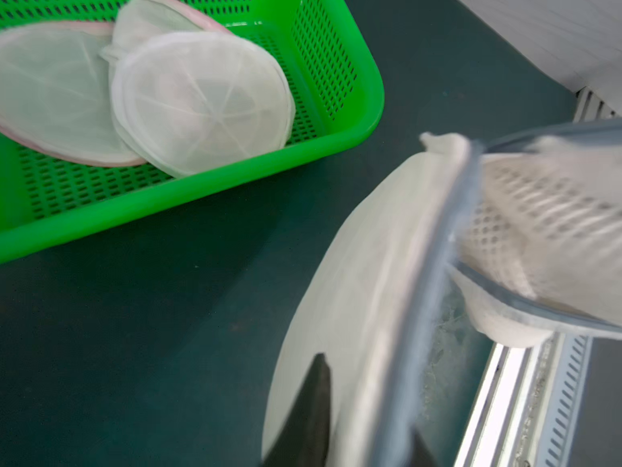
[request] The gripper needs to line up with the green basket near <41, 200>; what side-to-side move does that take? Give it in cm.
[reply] 27.2cm to the left
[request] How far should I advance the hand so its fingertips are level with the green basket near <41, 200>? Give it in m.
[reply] 0.157m
